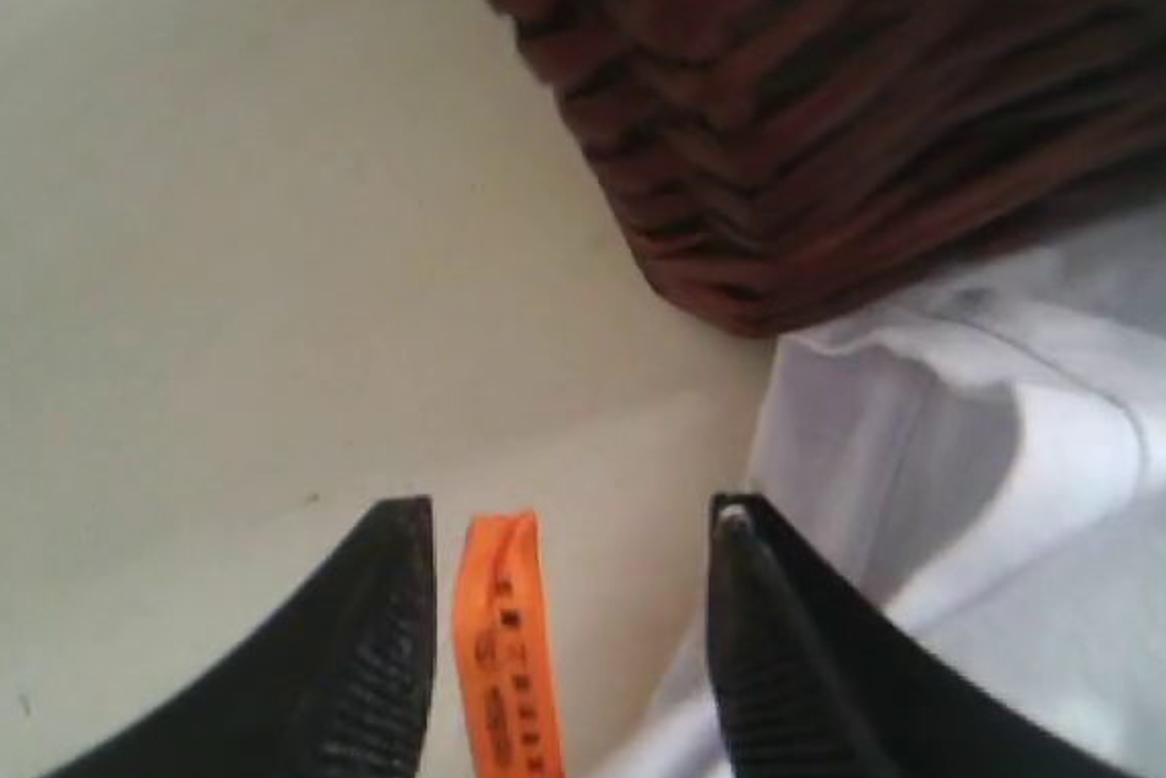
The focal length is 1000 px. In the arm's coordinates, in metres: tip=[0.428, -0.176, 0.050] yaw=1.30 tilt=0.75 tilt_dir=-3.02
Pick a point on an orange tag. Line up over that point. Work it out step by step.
Orange tag: at (509, 672)
Where the gripper would land: (705, 597)
Error right in the image ≈ -0.019 m
Error up in the image ≈ -0.013 m
Image right, in the arm's axes = (cos(yaw), sin(yaw)) = (cos(1.30), sin(1.30)) = (0.267, 0.964)
Image up, in the arm's axes = (-sin(yaw), cos(yaw)) = (-0.964, 0.267)
Move = error right × image right + error up × image up = -0.019 × (0.267, 0.964) + (-0.013) × (-0.964, 0.267) = (0.007, -0.022) m
Target = tip + move = (0.428, -0.176) + (0.007, -0.022) = (0.435, -0.198) m
Length of the move = √(0.007² + (-0.022)²) = 0.023 m
Lined up before the move (within 0.02 m)? 0.023 ≥ 0.02, so no
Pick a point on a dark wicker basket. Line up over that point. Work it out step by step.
Dark wicker basket: at (840, 76)
Where the gripper would land: (705, 597)
Error right in the image ≈ 0.036 m
Error up in the image ≈ 0.055 m
Image right, in the arm's axes = (cos(yaw), sin(yaw)) = (cos(1.30), sin(1.30)) = (0.267, 0.964)
Image up, in the arm's axes = (-sin(yaw), cos(yaw)) = (-0.964, 0.267)
Move = error right × image right + error up × image up = 0.036 × (0.267, 0.964) + 0.055 × (-0.964, 0.267) = (-0.043, 0.049) m
Target = tip + move = (0.428, -0.176) + (-0.043, 0.049) = (0.385, -0.127) m
Length of the move = √((-0.043)² + 0.049²) = 0.065 m
Lined up before the move (within 0.02 m)? 0.065 ≥ 0.02, so no
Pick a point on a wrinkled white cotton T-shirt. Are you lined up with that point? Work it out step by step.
Wrinkled white cotton T-shirt: at (1007, 409)
Where the gripper would land: (705, 597)
Error right in the image ≈ 0.052 m
Error up in the image ≈ 0.023 m
Image right, in the arm's axes = (cos(yaw), sin(yaw)) = (cos(1.30), sin(1.30)) = (0.267, 0.964)
Image up, in the arm's axes = (-sin(yaw), cos(yaw)) = (-0.964, 0.267)
Move = error right × image right + error up × image up = 0.052 × (0.267, 0.964) + 0.023 × (-0.964, 0.267) = (-0.008, 0.056) m
Target = tip + move = (0.428, -0.176) + (-0.008, 0.056) = (0.420, -0.120) m
Length of the move = √((-0.008)² + 0.056²) = 0.057 m
Lined up (within 0.02 m)? 0.057 ≥ 0.02, so no
